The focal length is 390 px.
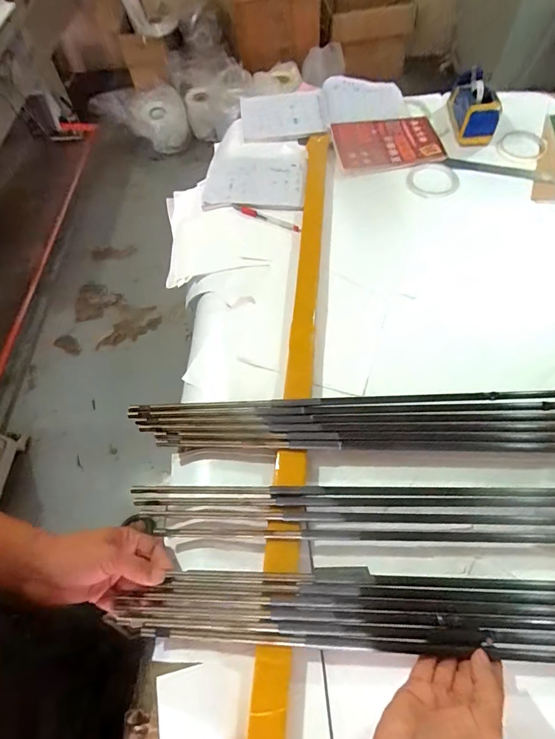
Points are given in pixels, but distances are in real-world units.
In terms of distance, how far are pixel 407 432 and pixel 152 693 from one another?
0.410m

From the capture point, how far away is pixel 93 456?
149.5 centimetres

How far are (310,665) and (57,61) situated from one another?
9.492 ft

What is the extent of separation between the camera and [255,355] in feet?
1.938

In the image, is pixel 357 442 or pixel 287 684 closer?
pixel 287 684

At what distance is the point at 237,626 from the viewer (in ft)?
1.304

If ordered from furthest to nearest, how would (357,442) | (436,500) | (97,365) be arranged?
(97,365), (357,442), (436,500)

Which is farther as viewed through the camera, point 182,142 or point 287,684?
point 182,142

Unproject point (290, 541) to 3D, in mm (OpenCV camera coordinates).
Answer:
(15, 202, 450)

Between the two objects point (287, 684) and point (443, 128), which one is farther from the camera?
point (443, 128)

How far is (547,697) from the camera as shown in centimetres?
38.1

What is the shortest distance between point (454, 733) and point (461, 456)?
0.281m

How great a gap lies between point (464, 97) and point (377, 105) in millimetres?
163

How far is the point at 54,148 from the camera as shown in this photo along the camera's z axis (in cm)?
228.5

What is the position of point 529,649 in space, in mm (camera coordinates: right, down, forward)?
(247, 276, 379)

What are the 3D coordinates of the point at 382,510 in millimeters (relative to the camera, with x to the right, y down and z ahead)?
(122, 165, 451)

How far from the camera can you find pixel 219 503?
46.5 cm

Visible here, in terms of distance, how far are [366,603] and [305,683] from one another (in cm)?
10.1

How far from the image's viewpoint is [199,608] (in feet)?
1.337

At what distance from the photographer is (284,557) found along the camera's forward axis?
1.488 feet

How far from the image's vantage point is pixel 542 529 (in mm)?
438

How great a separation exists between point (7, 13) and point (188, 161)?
0.941m

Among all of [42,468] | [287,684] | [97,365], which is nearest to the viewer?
[287,684]
